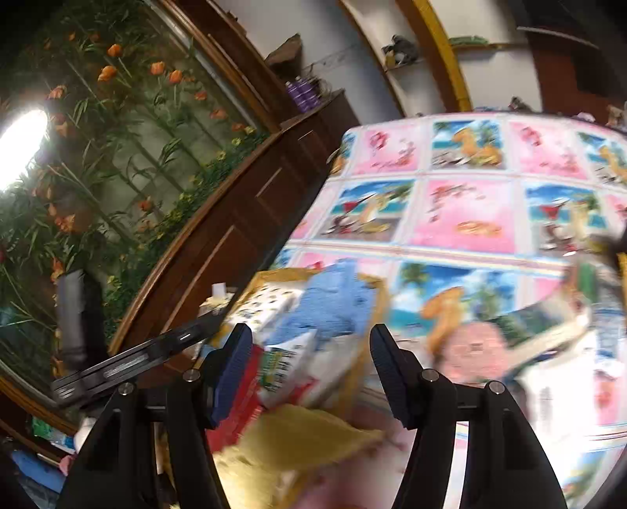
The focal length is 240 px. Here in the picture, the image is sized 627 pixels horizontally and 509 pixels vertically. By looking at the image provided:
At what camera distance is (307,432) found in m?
0.128

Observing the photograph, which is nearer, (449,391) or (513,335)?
(449,391)

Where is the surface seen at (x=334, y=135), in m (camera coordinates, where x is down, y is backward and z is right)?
(-0.764, -1.265, 0.140)

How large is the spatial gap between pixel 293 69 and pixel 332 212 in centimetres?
142.2

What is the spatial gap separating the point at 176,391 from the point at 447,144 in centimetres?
42.8

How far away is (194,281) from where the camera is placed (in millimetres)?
903

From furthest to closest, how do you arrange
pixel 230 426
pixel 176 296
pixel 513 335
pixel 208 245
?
1. pixel 208 245
2. pixel 176 296
3. pixel 230 426
4. pixel 513 335

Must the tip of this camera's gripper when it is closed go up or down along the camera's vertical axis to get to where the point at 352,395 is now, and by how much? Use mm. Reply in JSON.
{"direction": "down", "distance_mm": 56}

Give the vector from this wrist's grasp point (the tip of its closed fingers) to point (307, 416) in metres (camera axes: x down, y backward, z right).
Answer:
(0.062, -0.007, -0.003)

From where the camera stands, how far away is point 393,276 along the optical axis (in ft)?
0.792

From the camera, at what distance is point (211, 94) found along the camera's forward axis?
0.911m

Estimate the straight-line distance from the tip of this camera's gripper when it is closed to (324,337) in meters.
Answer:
0.074

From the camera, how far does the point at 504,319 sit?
150 millimetres

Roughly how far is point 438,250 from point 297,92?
130.9 cm

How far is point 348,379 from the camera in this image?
0.157 metres

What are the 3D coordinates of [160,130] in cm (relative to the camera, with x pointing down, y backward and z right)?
(-58.9, -77.6, -65.3)

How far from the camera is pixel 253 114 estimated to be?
3.493 feet

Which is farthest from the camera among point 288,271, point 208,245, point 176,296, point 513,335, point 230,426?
point 208,245

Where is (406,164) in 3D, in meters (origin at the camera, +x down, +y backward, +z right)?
(-0.161, -0.340, 0.153)

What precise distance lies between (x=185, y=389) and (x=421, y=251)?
0.800 ft

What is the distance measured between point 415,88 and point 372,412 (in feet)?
4.900

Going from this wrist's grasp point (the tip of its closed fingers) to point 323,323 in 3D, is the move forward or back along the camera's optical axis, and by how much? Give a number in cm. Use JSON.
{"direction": "forward", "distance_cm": 6.9}

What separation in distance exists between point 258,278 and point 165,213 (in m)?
0.783

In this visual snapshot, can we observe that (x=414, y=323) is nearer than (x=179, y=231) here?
Yes

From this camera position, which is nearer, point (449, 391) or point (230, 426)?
point (449, 391)

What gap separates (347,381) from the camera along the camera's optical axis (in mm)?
156

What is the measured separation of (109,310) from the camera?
0.680 m
